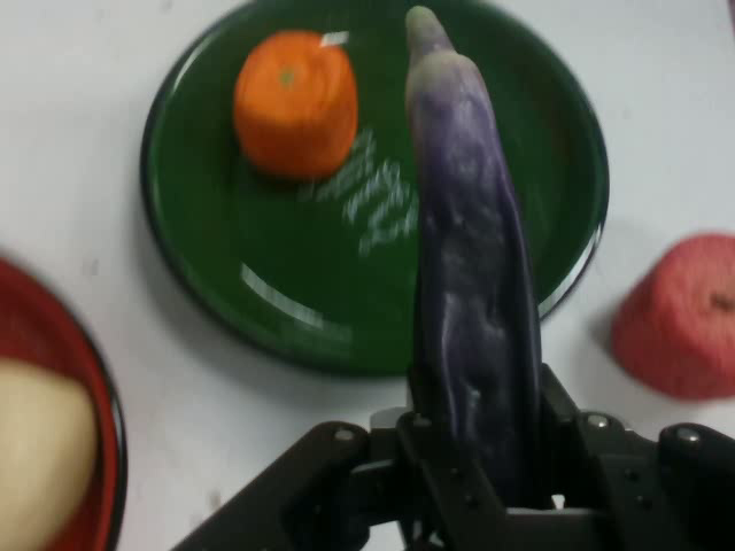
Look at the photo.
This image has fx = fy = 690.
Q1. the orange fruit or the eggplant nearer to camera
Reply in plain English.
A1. Out of the orange fruit and the eggplant, closest to the camera is the eggplant.

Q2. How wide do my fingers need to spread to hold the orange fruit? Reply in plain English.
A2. The span of the orange fruit from edge to edge is 6.3 centimetres.

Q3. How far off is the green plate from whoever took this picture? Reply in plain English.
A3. The green plate sits 33.8 centimetres from the camera.

